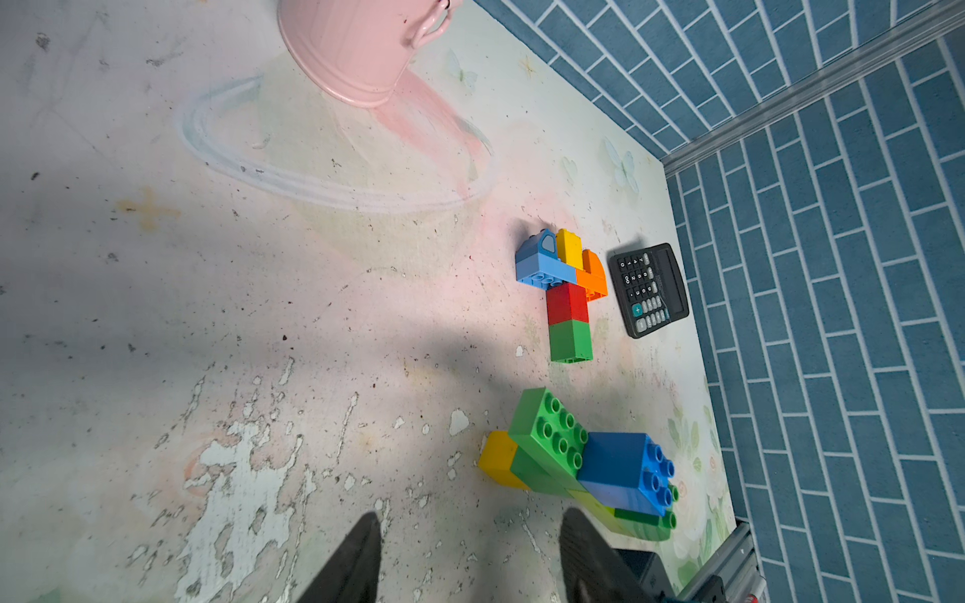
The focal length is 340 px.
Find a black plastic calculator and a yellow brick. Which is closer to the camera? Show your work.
Black plastic calculator: at (645, 271), depth ≈ 51.7 cm
Yellow brick: at (500, 448), depth ≈ 27.6 cm
Compare the depths: 27.6 < 51.7
Answer: yellow brick
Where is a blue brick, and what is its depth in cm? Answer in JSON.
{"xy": [856, 254], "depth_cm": 56.5}
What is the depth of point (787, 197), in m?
0.636
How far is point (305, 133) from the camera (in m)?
0.243
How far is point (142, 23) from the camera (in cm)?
19.5
